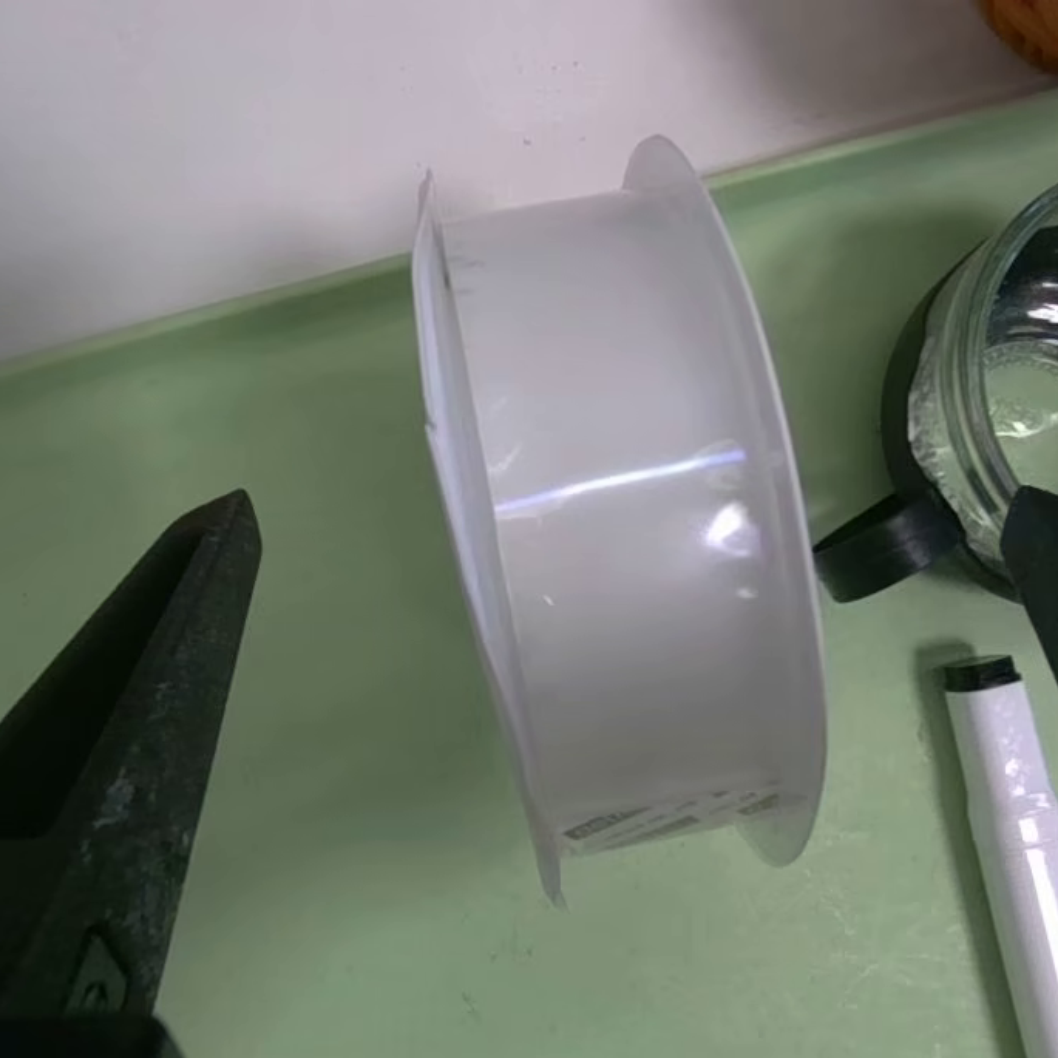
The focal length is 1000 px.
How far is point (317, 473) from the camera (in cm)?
20.7
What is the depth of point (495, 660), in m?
0.107
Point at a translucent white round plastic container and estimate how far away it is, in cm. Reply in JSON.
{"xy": [612, 453], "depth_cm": 10.6}
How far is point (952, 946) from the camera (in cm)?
20.5
